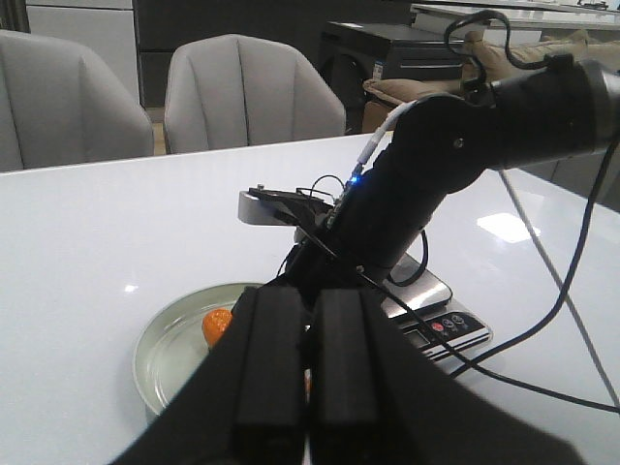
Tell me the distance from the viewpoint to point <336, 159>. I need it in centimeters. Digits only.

96.5

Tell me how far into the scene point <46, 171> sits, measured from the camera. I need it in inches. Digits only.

31.4

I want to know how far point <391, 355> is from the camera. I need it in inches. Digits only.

3.4

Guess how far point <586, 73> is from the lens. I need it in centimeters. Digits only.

30.2

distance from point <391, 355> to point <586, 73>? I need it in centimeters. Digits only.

29.1

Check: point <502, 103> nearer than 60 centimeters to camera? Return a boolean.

true

